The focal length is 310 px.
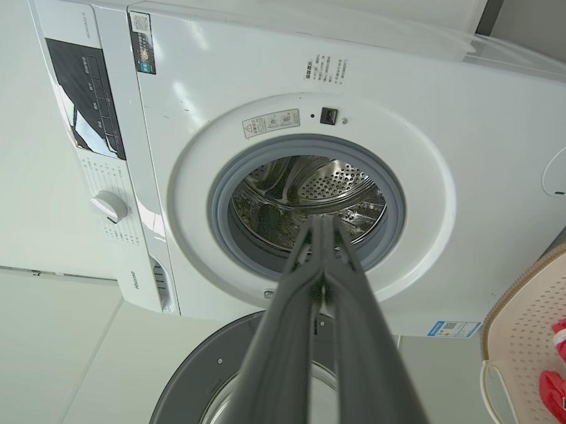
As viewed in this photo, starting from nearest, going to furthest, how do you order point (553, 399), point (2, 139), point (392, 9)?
1. point (553, 399)
2. point (392, 9)
3. point (2, 139)

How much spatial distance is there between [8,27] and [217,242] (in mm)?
1008

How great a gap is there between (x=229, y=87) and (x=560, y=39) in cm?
69.8

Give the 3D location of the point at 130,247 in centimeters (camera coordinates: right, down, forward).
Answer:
(-28.7, 6.7, 61.4)

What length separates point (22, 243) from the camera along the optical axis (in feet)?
5.198

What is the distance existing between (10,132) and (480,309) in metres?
1.623

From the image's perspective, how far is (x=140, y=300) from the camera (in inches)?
28.02

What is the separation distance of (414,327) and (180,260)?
0.549m

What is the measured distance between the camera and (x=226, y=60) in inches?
14.73

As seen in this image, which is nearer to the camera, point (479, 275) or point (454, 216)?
point (454, 216)

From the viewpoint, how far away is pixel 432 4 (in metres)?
0.779

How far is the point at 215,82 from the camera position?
0.392 m

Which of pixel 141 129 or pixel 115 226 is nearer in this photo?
pixel 141 129

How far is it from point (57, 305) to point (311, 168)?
1394mm

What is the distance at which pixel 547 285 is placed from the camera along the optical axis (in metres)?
0.438

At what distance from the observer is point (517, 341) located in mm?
506

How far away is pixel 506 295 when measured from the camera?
47.3 cm

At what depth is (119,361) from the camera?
1.305 meters

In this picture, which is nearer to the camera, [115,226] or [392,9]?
[115,226]

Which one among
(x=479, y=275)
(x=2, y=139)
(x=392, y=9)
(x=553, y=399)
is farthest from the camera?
(x=2, y=139)

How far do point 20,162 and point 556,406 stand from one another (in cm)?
175.4

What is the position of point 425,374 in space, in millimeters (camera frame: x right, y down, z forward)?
(483, 557, 1001)

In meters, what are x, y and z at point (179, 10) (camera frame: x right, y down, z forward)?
(-0.117, -0.229, 0.358)
